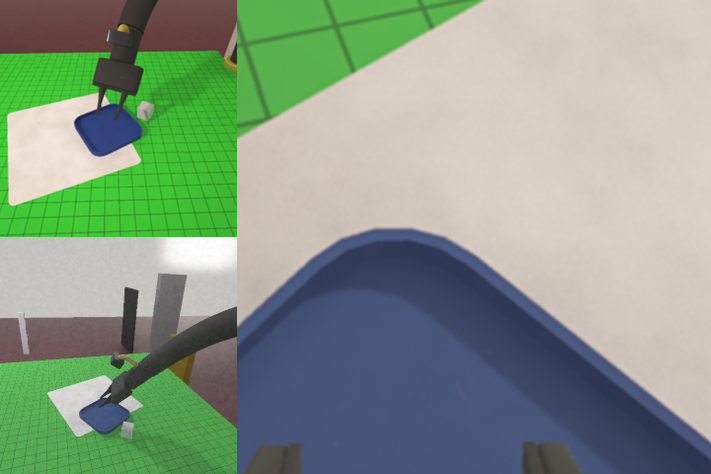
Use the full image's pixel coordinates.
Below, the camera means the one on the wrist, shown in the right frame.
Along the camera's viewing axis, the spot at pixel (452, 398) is 211 millimeters out.
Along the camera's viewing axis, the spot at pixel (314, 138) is 244 millimeters out.
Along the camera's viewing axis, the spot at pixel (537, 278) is 233 millimeters out.
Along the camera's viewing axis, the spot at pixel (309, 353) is 211 millimeters out.
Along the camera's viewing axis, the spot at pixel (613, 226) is 244 millimeters out.
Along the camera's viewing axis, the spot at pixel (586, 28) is 277 millimeters out.
